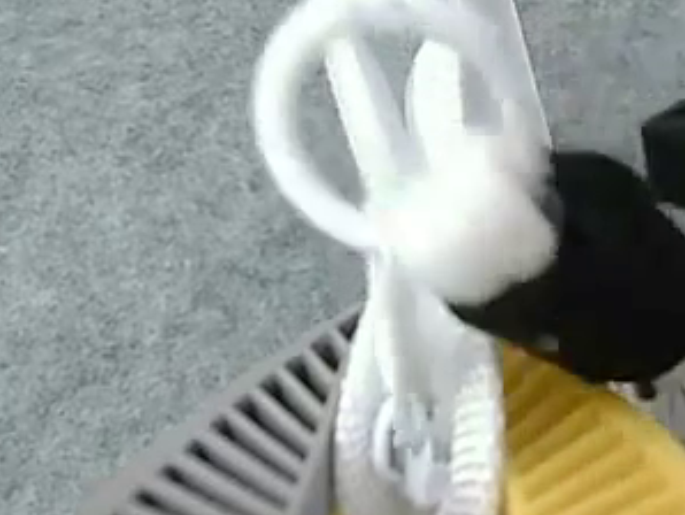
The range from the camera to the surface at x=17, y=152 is thirty-nine centimetres.
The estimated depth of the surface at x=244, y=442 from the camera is eleven centimetres.
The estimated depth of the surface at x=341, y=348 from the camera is twelve centimetres.
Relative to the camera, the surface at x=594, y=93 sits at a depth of thirty-eight centimetres.
